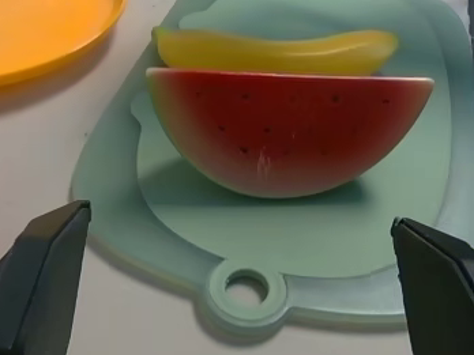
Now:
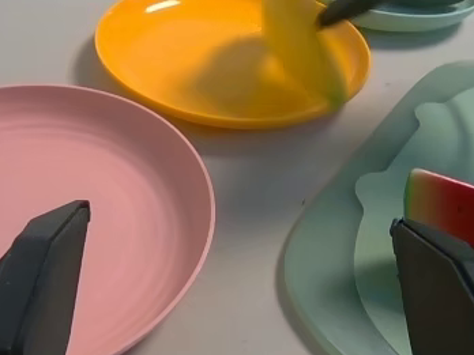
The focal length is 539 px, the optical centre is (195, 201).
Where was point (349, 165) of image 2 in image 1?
[123, 89]
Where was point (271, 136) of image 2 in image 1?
[44, 82]
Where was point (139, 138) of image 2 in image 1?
out of view
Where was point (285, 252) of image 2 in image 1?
[73, 185]
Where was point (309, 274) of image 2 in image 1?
[99, 198]
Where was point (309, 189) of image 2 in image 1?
[89, 122]
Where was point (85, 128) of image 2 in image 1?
out of view
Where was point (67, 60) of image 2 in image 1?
out of view
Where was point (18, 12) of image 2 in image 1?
out of view
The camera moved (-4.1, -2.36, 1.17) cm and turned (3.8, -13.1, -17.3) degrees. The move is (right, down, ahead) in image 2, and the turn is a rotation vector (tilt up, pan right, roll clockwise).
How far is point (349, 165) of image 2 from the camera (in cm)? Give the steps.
Same point in image 1: (123, 89)
Lens distortion: small
With the camera's turn undone = (123, 89) rotated by (-3.8, 13.1, 17.3) degrees = (276, 128)
Disparity in x = 276 - 349 = -73 px
Pixels from centre = 276 - 195 = 81 px
Depth = (focal length · move right - pixels from centre · move ahead) / disparity = (539 · (-4.1) - 81 · 1.17) / (-73) = (-2209.9 - 94.77) / (-73) = -2304.67 / (-73) = 31.6 cm
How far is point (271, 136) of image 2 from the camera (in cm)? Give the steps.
Same point in image 1: (44, 82)
Lens distortion: small
With the camera's turn undone = (44, 82) rotated by (-3.8, 13.1, 17.3) degrees = (205, 102)
Disparity in x = 205 - 271 = -66 px
Pixels from centre = 205 - 195 = 10 px
Depth = (focal length · move right - pixels from centre · move ahead) / disparity = (539 · (-4.1) - 10 · 1.17) / (-66) = (-2209.9 - 11.7) / (-66) = -2221.6 / (-66) = 33.7 cm
